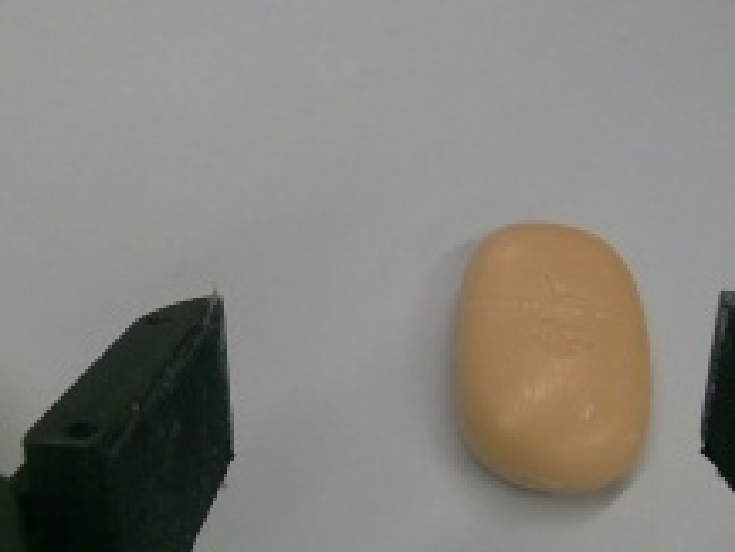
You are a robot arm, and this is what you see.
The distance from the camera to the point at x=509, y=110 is 30.7 cm.
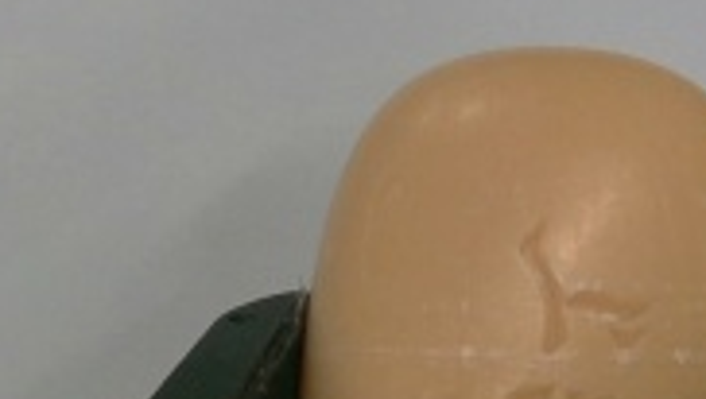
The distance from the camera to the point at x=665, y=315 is 7.6 cm.
